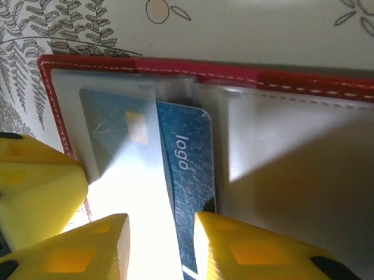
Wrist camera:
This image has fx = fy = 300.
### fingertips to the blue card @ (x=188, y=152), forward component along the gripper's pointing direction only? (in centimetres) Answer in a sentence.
For the fingertips to be even with the blue card @ (x=188, y=152), the arm must advance 0.6 cm.

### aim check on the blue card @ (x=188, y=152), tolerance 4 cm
Yes.

